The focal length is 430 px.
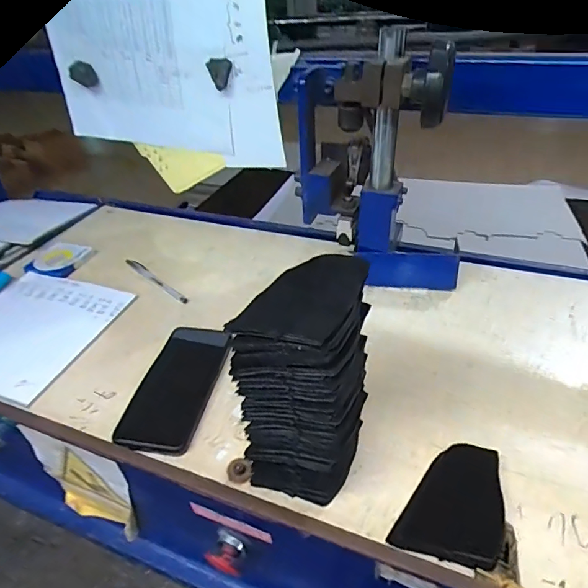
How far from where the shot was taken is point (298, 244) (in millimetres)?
663

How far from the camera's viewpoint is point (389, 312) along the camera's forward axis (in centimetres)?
54.5

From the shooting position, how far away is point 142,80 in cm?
63.8

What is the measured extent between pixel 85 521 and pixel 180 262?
35.7 centimetres

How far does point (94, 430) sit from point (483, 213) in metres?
1.43

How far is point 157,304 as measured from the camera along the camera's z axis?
570 mm

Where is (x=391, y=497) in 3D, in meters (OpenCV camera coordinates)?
(0.081, 0.170, 0.361)

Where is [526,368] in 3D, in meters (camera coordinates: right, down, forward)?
(0.248, 0.080, 0.462)

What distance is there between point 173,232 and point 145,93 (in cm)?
20.8

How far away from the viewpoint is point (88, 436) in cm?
41.5

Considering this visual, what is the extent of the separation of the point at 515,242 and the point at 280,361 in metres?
1.39

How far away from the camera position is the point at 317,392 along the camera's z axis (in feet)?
0.95

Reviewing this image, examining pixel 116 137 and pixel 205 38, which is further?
pixel 116 137

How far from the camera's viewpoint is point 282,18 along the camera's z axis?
0.53 m

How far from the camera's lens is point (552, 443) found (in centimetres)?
39.2

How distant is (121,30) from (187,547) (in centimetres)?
67.5

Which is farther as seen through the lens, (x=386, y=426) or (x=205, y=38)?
(x=205, y=38)

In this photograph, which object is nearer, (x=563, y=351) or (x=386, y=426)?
(x=386, y=426)

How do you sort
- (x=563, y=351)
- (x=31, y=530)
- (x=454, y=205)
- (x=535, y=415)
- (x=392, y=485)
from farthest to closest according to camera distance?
(x=454, y=205)
(x=31, y=530)
(x=563, y=351)
(x=535, y=415)
(x=392, y=485)

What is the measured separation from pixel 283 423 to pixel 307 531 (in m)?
0.10

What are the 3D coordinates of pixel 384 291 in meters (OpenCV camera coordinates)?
(0.122, -0.004, 0.581)

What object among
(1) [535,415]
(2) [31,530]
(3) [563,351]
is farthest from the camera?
(2) [31,530]

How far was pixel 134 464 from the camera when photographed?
382mm
